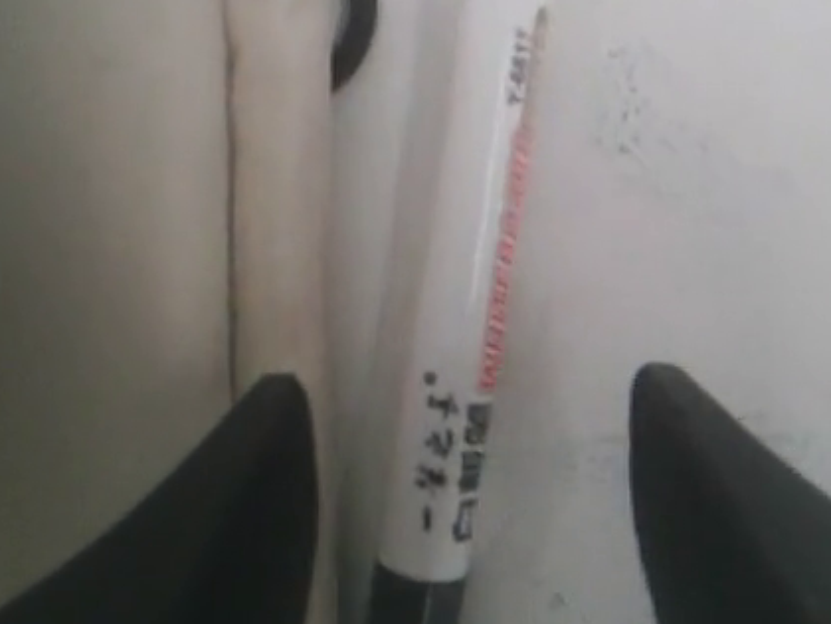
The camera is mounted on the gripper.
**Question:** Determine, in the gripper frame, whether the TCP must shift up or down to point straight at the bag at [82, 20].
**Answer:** up

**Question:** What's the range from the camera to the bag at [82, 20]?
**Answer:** 14.5 centimetres

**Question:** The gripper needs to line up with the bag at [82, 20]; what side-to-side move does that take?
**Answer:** left 5.6 centimetres

